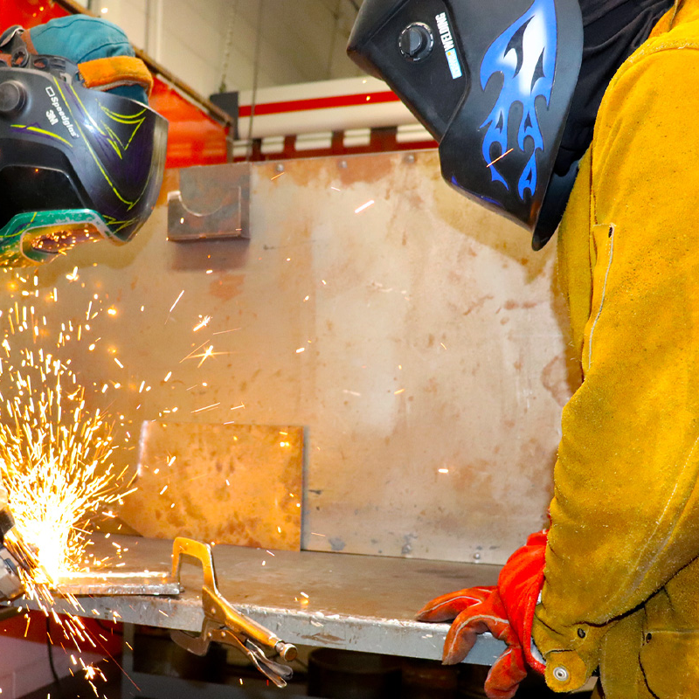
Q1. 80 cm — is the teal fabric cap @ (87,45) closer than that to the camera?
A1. no

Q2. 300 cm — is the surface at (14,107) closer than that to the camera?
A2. yes

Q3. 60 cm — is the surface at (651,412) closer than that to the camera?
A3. no

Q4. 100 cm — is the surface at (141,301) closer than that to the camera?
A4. no

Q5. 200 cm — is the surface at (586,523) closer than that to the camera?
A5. yes

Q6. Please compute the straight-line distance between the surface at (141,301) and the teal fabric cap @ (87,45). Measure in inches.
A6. 29.9 in

